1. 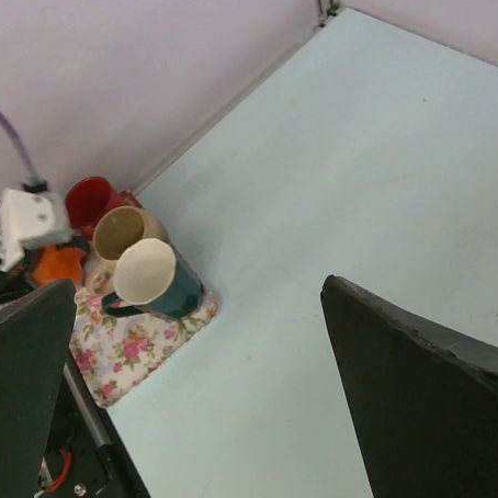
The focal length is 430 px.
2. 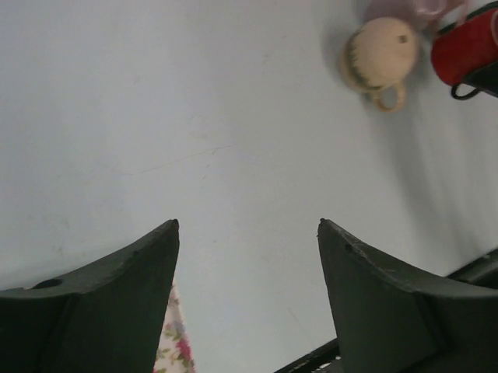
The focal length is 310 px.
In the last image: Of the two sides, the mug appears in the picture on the right.
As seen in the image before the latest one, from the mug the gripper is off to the right.
